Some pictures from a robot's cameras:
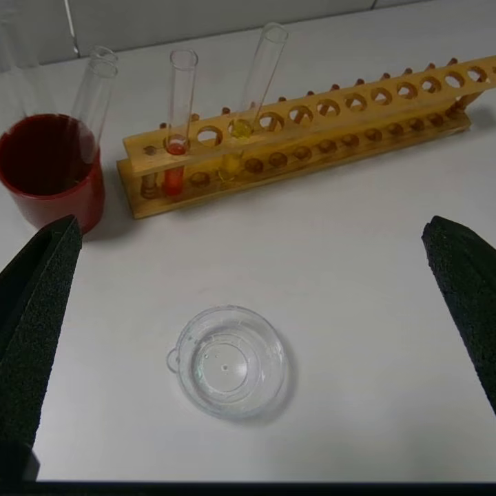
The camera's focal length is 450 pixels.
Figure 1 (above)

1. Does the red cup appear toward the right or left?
left
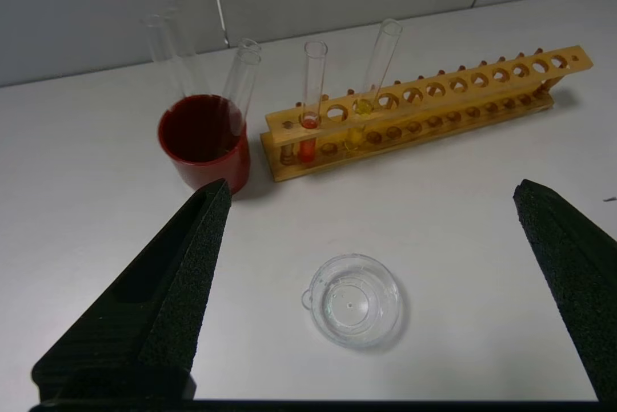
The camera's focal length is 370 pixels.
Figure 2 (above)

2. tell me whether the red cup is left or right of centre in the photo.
left
